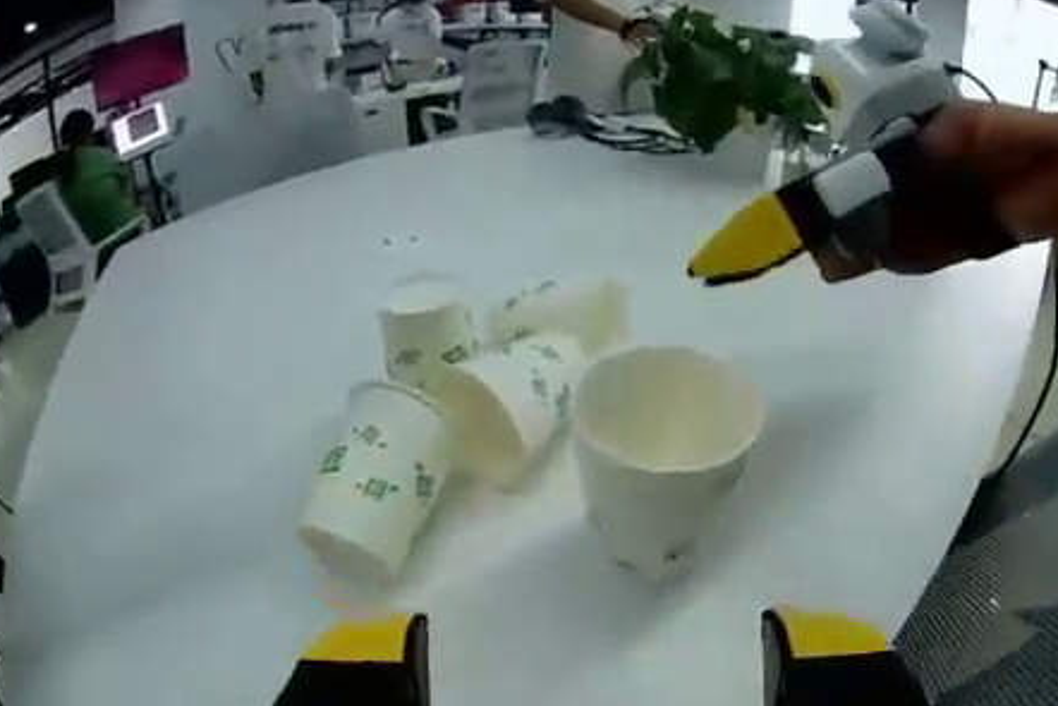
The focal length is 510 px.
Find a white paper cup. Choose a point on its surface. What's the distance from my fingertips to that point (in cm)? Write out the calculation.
Where the fingertips would meet: pixel (581, 579), depth ≈ 12.4 cm
White paper cup: pixel (587, 312), depth ≈ 33.6 cm
Ahead = object depth - fingertip depth = 33.6 - 12.4 = 21.2 cm
Right of the fingertips ≈ 0.0 cm
Down from the fingertips ≈ -9.8 cm
Distance = sqrt(ahead^2 + right^2 + down^2) = sqrt(21.2^2 + 0.0^2 + (-9.8)^2) = 23.4 cm
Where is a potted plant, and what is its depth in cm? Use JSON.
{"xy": [719, 77], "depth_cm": 65.5}
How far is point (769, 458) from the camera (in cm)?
30.4
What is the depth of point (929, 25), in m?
3.372
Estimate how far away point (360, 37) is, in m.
3.459
